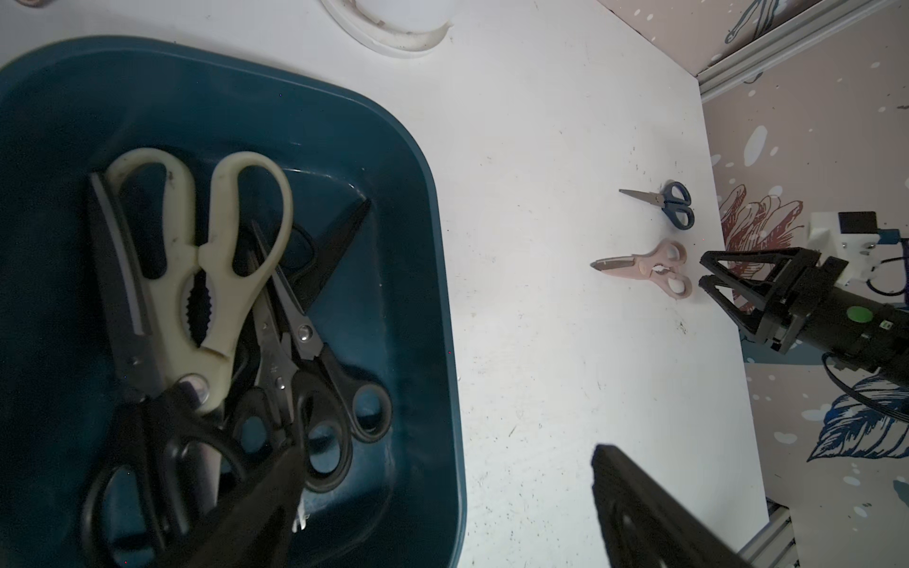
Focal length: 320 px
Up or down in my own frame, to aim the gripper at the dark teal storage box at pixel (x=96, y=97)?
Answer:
up
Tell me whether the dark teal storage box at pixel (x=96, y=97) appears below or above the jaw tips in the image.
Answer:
above
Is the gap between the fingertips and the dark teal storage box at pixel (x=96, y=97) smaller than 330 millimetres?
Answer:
yes
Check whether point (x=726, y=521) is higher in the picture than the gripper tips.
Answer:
no
